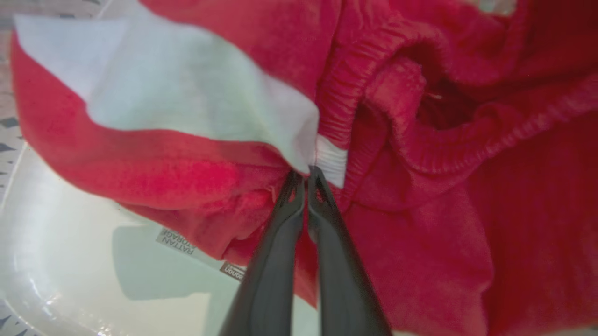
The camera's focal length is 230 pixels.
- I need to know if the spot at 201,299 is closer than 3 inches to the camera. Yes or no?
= No
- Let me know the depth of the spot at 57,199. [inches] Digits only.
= 4.3
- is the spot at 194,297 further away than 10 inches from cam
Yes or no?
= No
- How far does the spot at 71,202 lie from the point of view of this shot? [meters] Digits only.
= 0.113
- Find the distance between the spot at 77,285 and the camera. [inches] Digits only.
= 4.8
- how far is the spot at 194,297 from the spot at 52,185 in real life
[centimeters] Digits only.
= 9.7
